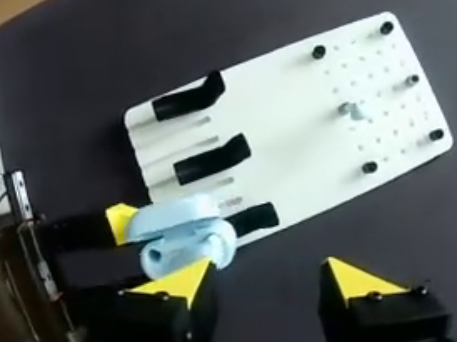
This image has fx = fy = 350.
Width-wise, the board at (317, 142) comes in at 16 centimeters.
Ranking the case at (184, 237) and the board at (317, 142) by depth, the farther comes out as the board.
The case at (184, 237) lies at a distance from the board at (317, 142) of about 19 centimeters.
